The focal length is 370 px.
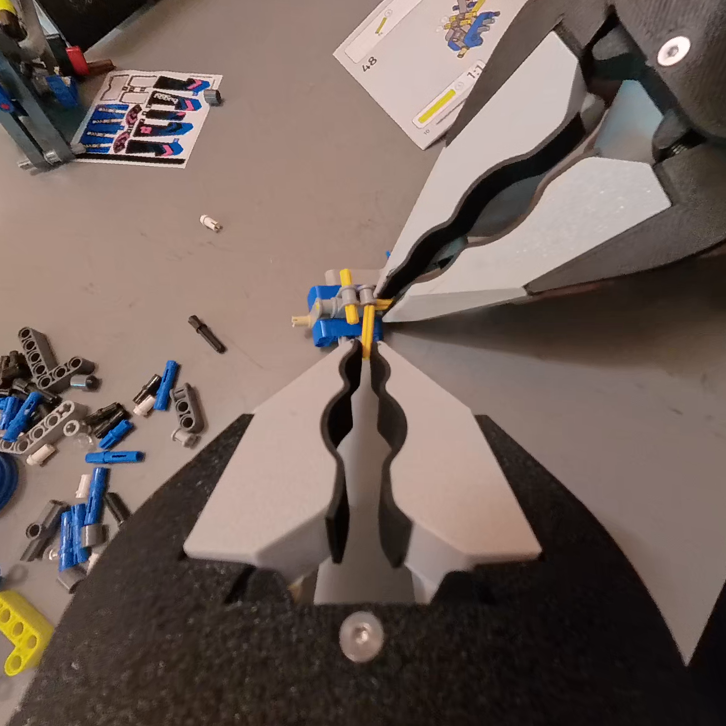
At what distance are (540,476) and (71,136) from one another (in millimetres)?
332

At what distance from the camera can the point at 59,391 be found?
179mm

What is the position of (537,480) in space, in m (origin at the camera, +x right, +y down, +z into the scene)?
(0.038, 0.026, 0.077)

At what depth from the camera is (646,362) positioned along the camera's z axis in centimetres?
15.8

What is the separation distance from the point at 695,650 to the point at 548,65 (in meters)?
0.201

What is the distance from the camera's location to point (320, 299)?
0.158 m

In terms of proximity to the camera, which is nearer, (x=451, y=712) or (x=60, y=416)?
(x=451, y=712)

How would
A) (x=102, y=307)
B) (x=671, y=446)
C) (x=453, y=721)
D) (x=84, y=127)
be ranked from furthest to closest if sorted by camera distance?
(x=84, y=127)
(x=102, y=307)
(x=671, y=446)
(x=453, y=721)

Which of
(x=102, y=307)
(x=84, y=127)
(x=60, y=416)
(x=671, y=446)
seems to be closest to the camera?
(x=671, y=446)

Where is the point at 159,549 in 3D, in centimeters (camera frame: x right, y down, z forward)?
(-3.6, 3.3, 6.3)

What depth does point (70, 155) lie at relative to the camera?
0.236 metres

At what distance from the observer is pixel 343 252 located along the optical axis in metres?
0.195

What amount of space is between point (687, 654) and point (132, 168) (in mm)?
352

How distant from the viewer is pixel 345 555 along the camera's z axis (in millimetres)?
141

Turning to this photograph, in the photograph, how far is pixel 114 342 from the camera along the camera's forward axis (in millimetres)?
188

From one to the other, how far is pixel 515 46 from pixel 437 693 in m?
0.163

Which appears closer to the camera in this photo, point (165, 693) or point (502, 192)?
point (165, 693)

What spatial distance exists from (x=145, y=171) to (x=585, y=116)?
0.233 metres

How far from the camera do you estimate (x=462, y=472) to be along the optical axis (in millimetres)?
79

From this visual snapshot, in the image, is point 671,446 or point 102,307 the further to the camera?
point 102,307

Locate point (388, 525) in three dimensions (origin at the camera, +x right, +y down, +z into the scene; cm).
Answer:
(0.5, 3.4, 7.4)

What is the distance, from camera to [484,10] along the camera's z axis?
22.1cm

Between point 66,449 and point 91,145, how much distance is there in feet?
0.640
